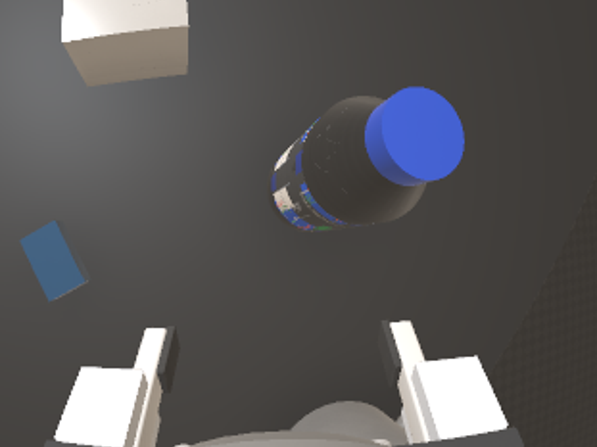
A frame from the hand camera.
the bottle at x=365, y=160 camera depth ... 0.143 metres
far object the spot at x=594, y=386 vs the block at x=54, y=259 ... the spot at x=594, y=386
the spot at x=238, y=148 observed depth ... 0.250 metres
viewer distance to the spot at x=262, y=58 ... 0.256 metres
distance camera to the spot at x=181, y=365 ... 0.234 metres
